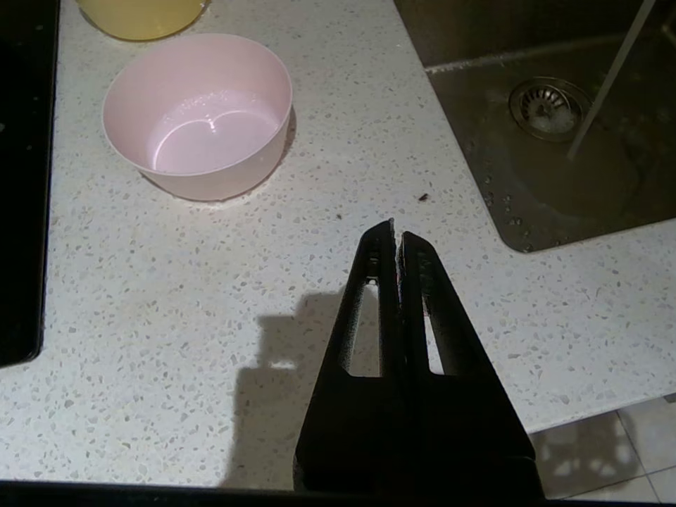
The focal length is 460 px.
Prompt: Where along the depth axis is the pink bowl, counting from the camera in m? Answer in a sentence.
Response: The depth of the pink bowl is 0.338 meters.

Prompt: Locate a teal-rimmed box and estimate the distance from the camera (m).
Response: I can't find the teal-rimmed box in this picture.

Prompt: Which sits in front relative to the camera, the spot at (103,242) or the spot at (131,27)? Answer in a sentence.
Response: For the spot at (103,242) versus the spot at (131,27), closer to the camera is the spot at (103,242).

